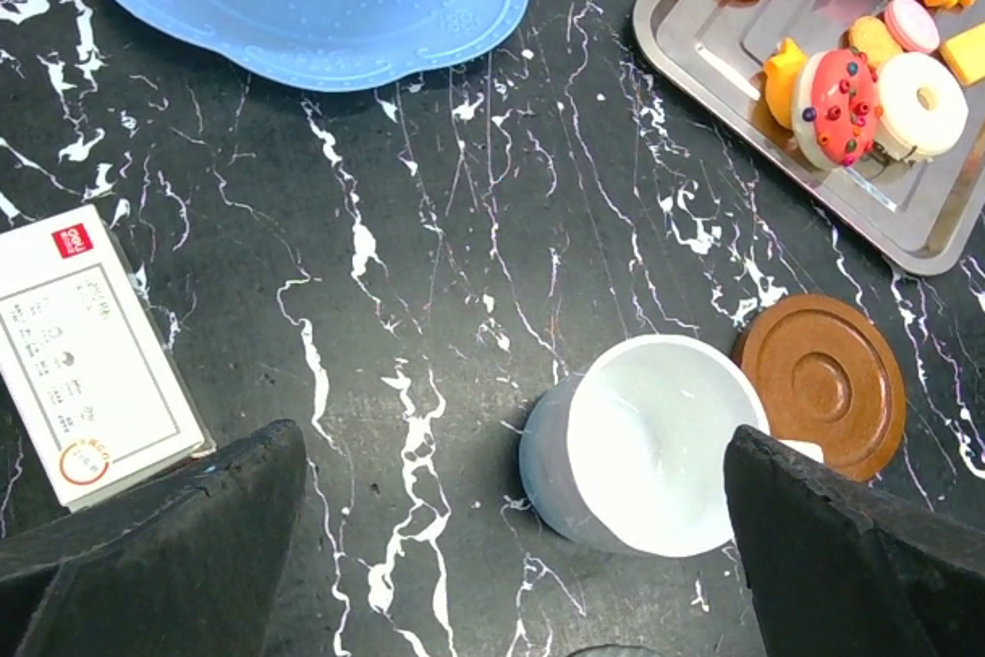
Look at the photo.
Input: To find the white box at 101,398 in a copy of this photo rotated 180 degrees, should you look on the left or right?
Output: Right.
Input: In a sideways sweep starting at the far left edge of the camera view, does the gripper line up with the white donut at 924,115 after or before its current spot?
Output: After.
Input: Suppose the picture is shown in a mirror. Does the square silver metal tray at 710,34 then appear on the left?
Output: Yes.
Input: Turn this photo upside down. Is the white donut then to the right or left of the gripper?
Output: Left.
